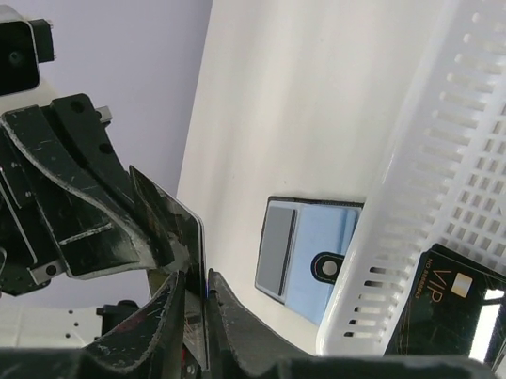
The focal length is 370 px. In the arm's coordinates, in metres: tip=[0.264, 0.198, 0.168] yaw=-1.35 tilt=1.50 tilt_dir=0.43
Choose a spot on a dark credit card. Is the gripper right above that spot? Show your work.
Dark credit card: at (454, 310)
Where the gripper would land: (448, 311)
Error right in the picture ≈ 0.003 m
Error up in the picture ≈ 0.000 m
Picture right, in the arm's axes = (cos(yaw), sin(yaw)) = (cos(-1.35), sin(-1.35)) = (0.219, -0.976)
Picture up, in the arm's axes = (-sin(yaw), cos(yaw)) = (0.976, 0.219)
Move = error right * picture right + error up * picture up = 0.003 * (0.219, -0.976) + 0.000 * (0.976, 0.219) = (0.001, -0.003) m
Goal = tip + move = (0.264, 0.198) + (0.001, -0.003) = (0.265, 0.195) m
Length of the move = sqrt(0.001^2 + (-0.003)^2) = 0.003 m
Lined up (within 0.02 m)? 0.003 < 0.02, so yes
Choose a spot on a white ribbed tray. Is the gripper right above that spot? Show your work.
White ribbed tray: at (437, 192)
Where the gripper would land: (448, 311)
Error right in the picture ≈ 0.012 m, ignoring height (the point only appears left of the landing spot because of the viewpoint)
Error up in the picture ≈ 0.071 m
Picture right, in the arm's axes = (cos(yaw), sin(yaw)) = (cos(-1.35), sin(-1.35)) = (0.219, -0.976)
Picture up, in the arm's axes = (-sin(yaw), cos(yaw)) = (0.976, 0.219)
Move = error right * picture right + error up * picture up = 0.012 * (0.219, -0.976) + 0.071 * (0.976, 0.219) = (0.072, 0.004) m
Goal = tip + move = (0.264, 0.198) + (0.072, 0.004) = (0.336, 0.202) m
Length of the move = sqrt(0.072^2 + 0.004^2) = 0.072 m
Lined up (within 0.02 m)? 0.072 >= 0.02, so no
